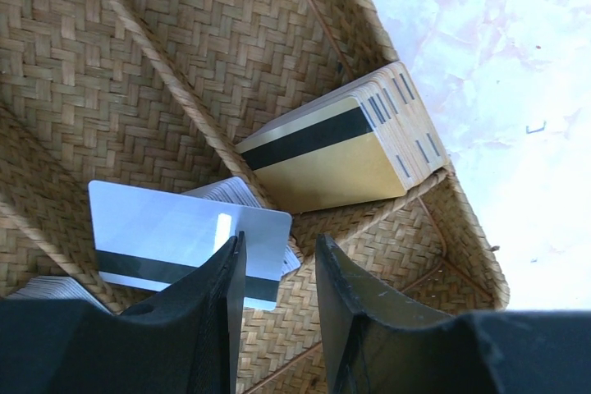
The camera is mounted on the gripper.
<question>How far does the brown woven divided tray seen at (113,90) sit to either side of the jaws?
1. left 9.1 centimetres
2. right 9.1 centimetres</question>
<answer>1</answer>
<question>If the end effector travels 6 centimetres straight along where it's pointed, does it stop short of the brown woven divided tray?
1. Yes
2. No</question>
<answer>1</answer>
